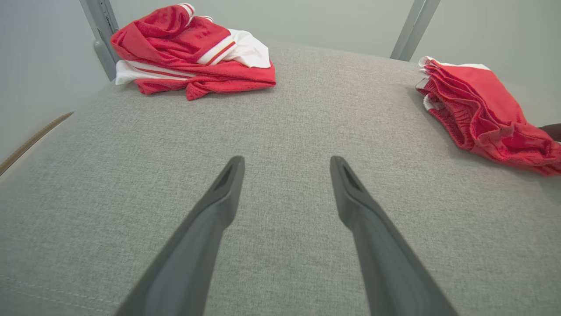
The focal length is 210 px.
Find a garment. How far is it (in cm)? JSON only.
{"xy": [182, 53], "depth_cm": 26.8}
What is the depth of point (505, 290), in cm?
16.5
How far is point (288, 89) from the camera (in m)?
0.299
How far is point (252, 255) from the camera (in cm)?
16.7
